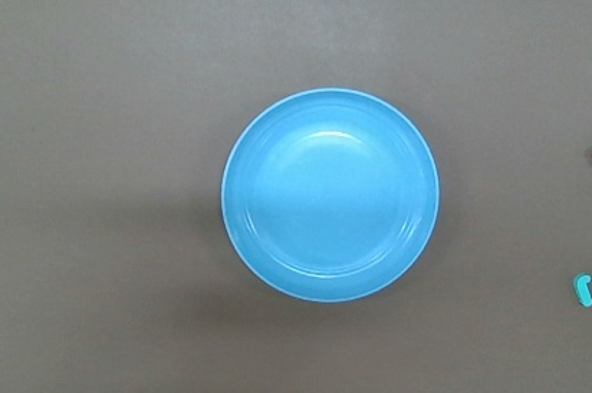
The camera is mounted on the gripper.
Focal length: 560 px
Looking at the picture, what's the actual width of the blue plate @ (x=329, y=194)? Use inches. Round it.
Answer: Around 8 inches
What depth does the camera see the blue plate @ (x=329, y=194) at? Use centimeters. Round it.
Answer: Around 52 centimeters
